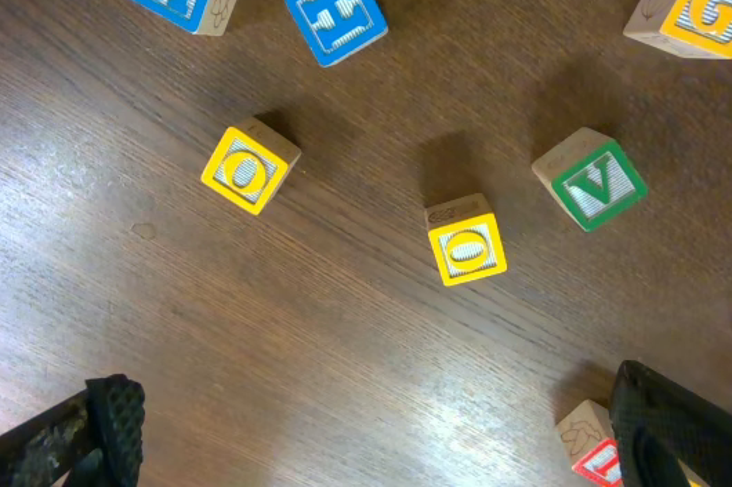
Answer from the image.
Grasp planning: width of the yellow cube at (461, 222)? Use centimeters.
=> Roughly 3.0 centimeters.
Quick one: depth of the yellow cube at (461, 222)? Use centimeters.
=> Roughly 19.9 centimeters.
